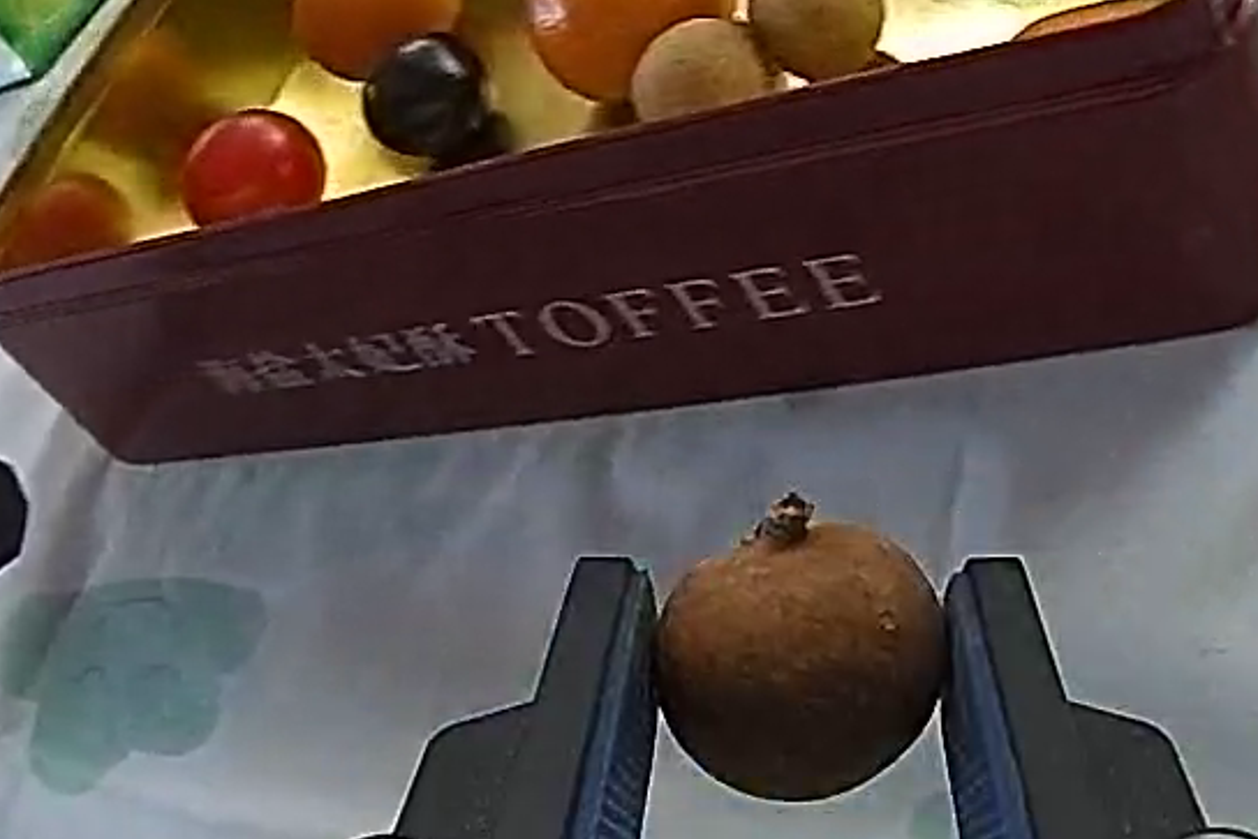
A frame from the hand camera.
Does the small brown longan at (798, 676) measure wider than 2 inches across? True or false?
false
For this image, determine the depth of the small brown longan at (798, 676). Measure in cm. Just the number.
10.8
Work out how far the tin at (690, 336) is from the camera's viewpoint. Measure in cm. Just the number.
19.8
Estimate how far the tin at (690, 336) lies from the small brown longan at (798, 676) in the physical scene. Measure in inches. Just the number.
3.7
